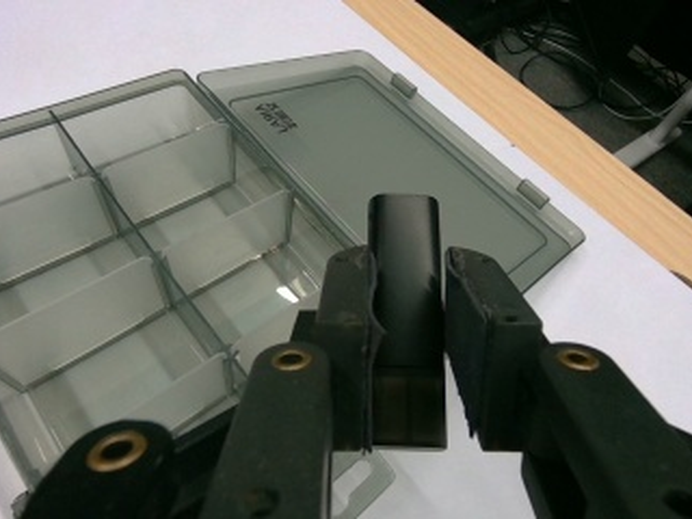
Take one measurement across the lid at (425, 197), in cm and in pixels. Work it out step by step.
Actual size: about 20.0 cm
Edge pixels: (266, 65), (531, 284)
Size in the image = sqrt((531 - 266)^2 + (284 - 65)^2) = 344 px
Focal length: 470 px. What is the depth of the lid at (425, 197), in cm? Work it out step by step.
Depth = focal length * actual size / size in the image = 470 * 20.0 / 344 = 27.3 cm
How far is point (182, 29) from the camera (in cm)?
32.4
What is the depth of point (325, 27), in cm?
35.9
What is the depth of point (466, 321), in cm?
8.0
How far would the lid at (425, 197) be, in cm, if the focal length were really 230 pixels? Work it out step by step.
Depth = focal length * actual size / size in the image = 230 * 20.0 / 344 = 13.4 cm
